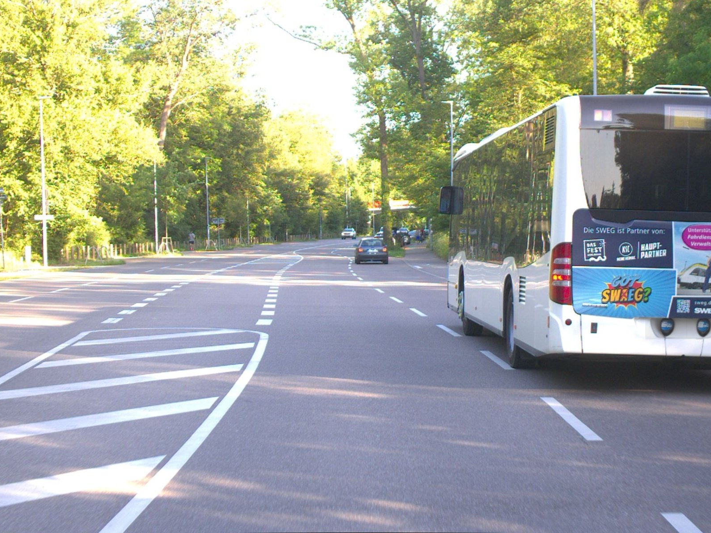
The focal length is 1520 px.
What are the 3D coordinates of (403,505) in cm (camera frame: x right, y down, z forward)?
(27, 135, 865)

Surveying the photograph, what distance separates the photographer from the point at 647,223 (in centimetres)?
1368

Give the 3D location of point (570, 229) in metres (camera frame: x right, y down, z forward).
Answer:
(1.99, -0.34, 14.05)

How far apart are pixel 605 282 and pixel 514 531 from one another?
6.00 metres

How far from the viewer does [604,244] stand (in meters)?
13.7

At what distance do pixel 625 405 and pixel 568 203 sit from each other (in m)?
2.13

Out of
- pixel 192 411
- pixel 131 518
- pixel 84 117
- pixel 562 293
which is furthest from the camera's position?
pixel 84 117

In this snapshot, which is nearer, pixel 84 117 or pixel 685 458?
pixel 685 458

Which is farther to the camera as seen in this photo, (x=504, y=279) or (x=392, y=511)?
(x=504, y=279)

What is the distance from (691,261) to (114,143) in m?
67.4

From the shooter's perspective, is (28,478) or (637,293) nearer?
(28,478)

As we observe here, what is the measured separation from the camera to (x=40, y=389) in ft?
48.0

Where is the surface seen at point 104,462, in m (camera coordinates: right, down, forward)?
(-1.68, 1.30, 10.18)

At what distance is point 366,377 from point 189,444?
17.5 ft

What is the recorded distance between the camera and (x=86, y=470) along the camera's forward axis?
9.76 metres

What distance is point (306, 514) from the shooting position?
326 inches

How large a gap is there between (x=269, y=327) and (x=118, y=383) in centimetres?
892

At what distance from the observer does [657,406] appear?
544 inches

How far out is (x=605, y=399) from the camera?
1423 cm

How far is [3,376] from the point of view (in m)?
15.9

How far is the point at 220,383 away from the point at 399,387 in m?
1.80

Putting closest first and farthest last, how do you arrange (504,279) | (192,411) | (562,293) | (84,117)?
(192,411), (562,293), (504,279), (84,117)

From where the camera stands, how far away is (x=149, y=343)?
67.8ft
